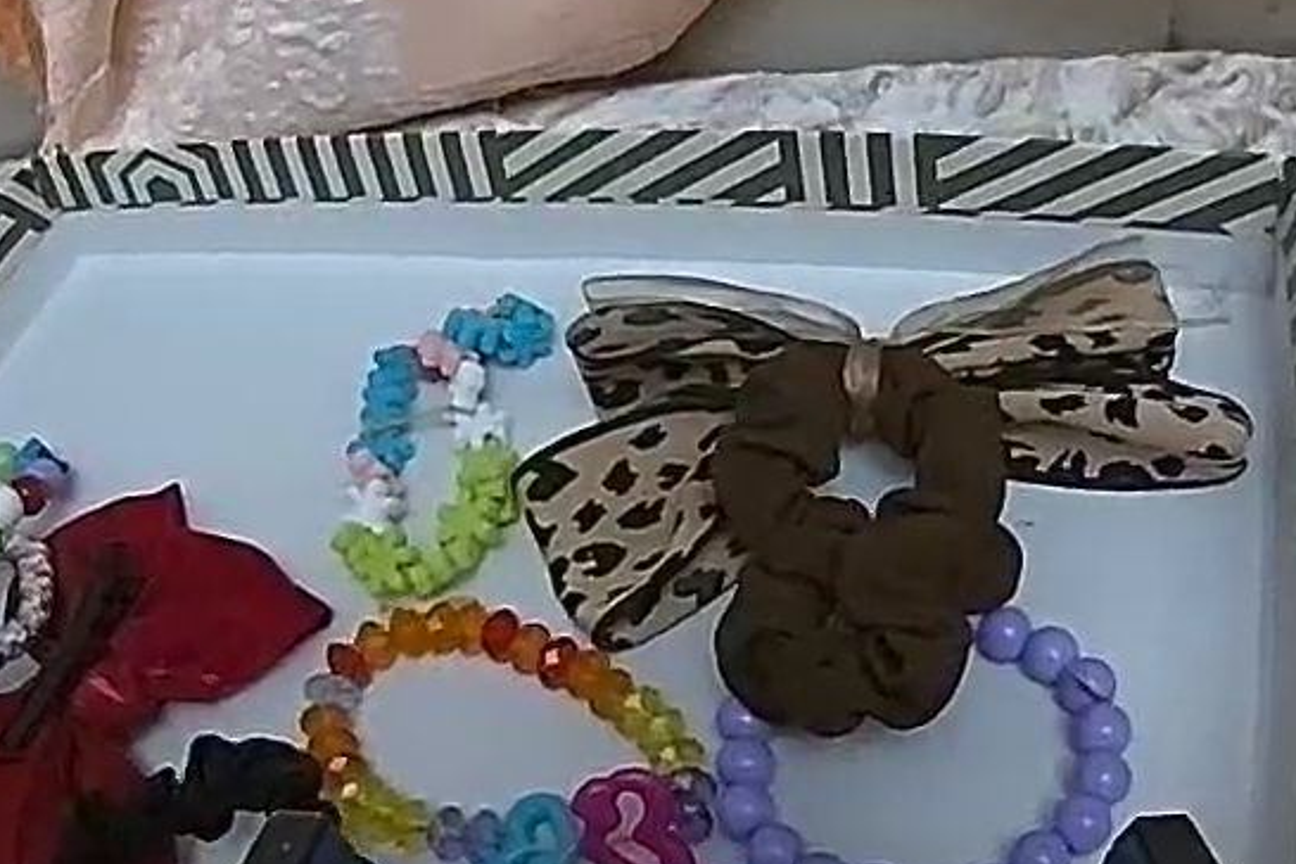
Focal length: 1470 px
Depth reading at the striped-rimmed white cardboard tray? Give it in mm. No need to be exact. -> In camera coordinates, the striped-rimmed white cardboard tray has a depth of 365 mm.
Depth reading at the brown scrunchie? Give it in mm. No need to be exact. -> In camera coordinates, the brown scrunchie has a depth of 231 mm.
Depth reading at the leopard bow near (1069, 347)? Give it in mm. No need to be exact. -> In camera coordinates, the leopard bow near (1069, 347) has a depth of 268 mm.
